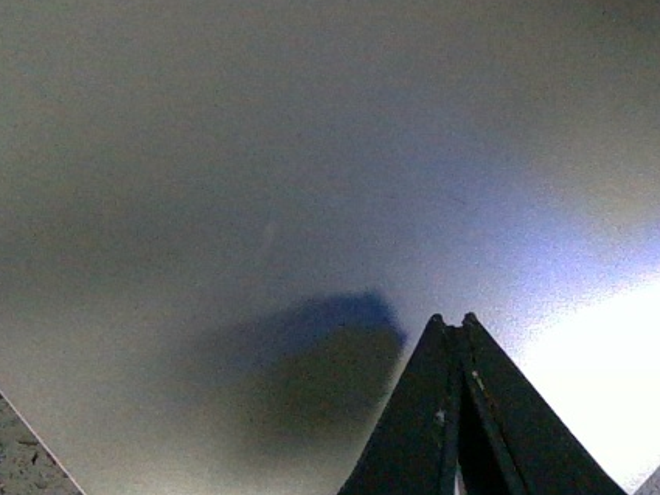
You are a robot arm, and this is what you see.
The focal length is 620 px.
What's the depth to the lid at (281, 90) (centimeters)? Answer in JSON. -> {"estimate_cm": 11.0}
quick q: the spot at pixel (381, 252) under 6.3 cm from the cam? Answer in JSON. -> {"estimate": false}
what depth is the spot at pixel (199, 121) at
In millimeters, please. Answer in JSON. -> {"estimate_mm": 108}
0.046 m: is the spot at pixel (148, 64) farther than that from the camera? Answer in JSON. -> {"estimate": true}
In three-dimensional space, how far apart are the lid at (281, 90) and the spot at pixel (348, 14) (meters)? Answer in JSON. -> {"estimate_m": 0.019}
